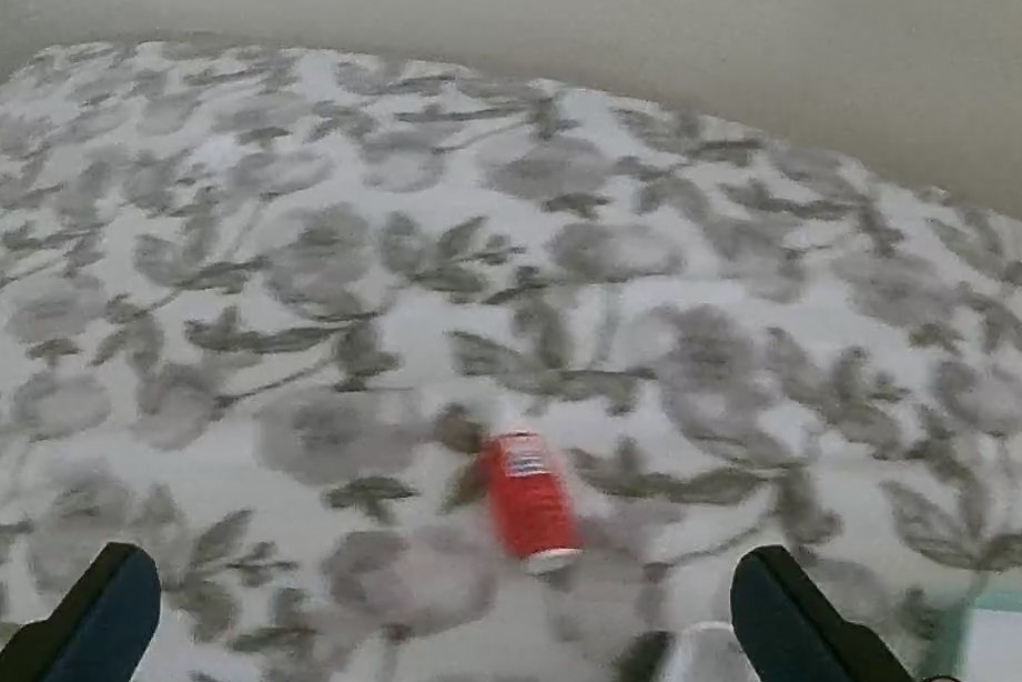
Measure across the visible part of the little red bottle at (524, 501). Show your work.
Physical span ≈ 3.1 cm
Edges: (490, 511), (567, 490)
Span in the image = sqrt((567 - 490)^2 + (511 - 490)^2) = 80 px
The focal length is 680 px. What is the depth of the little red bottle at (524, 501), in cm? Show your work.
Distance = focal length * physical span / span in the image = 680 * 3.1 / 80 = 26.4 cm
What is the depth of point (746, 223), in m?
0.345
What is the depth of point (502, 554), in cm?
25.8
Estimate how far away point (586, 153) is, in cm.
39.1
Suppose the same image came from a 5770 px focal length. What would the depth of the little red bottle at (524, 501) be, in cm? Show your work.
Distance = focal length * physical span / span in the image = 5770 * 3.1 / 80 = 223.6 cm
